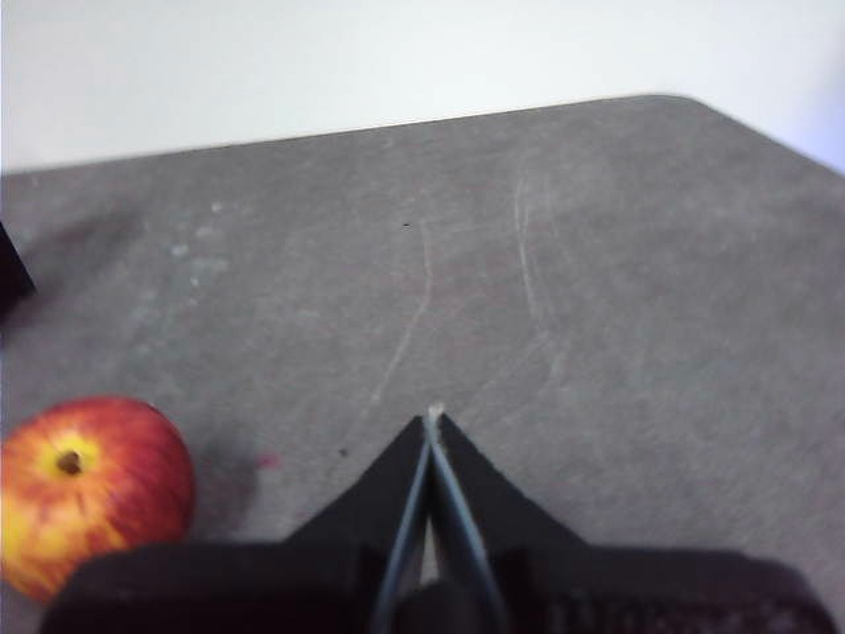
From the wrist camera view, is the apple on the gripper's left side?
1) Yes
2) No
1)

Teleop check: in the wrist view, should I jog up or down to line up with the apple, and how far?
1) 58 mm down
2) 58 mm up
1)

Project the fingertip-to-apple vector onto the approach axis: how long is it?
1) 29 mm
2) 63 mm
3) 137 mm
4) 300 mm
2)

